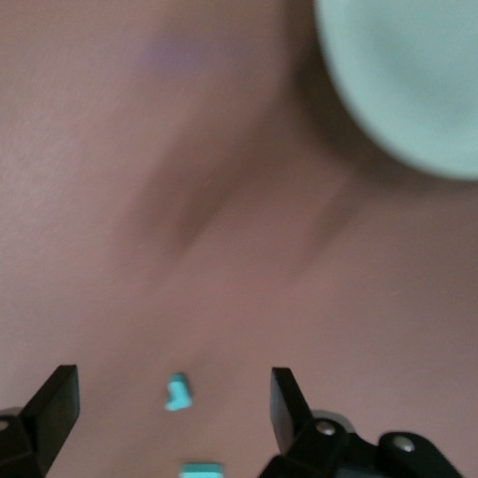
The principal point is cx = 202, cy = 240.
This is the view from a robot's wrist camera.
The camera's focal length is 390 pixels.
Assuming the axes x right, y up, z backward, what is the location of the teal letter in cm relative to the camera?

(-1.8, -10.6, -26.7)

